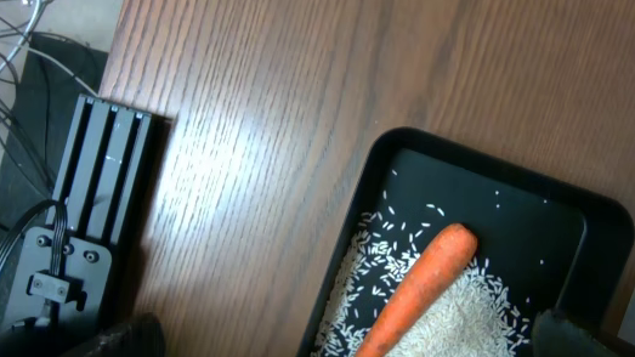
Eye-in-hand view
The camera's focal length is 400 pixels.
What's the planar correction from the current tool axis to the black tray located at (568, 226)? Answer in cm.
right: 16.8, down: 8.2

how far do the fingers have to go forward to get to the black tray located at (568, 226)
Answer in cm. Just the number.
18.6

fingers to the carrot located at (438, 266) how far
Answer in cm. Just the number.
19.4

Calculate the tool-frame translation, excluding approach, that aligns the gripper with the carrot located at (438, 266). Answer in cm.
right: 6.4, down: 9.6

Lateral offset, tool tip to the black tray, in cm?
right: 16.8

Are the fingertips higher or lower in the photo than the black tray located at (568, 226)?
lower

